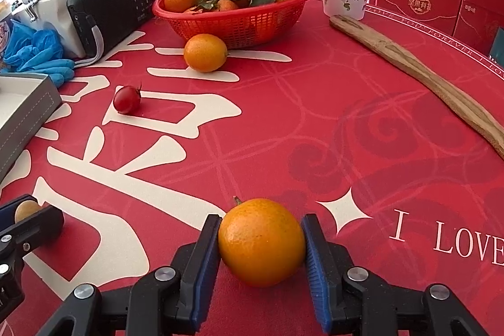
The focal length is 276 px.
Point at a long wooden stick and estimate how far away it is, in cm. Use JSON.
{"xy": [483, 123], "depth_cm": 16.0}
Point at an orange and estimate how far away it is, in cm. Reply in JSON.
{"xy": [262, 241], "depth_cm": 9.3}
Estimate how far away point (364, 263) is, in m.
0.118
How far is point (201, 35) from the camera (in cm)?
21.1
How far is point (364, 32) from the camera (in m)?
0.249
